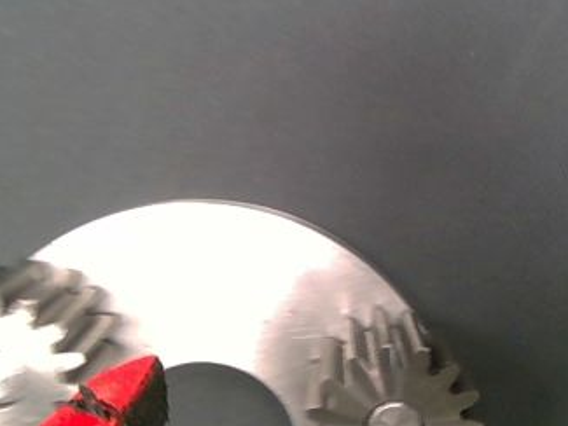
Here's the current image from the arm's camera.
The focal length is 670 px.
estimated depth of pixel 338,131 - 0.178m.
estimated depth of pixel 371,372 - 0.151m.
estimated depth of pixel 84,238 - 0.180m.
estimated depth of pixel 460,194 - 0.179m.
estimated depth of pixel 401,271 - 0.183m.
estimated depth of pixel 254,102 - 0.178m.
